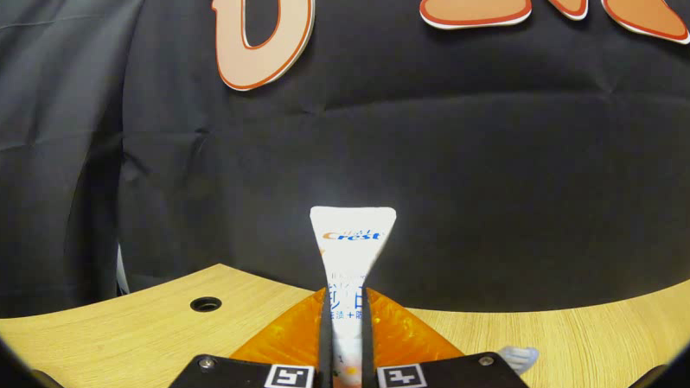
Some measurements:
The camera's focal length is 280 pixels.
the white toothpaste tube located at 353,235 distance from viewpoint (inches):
6.2
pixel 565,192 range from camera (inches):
8.7
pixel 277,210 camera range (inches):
15.9
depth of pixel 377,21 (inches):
10.5
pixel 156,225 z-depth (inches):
18.9
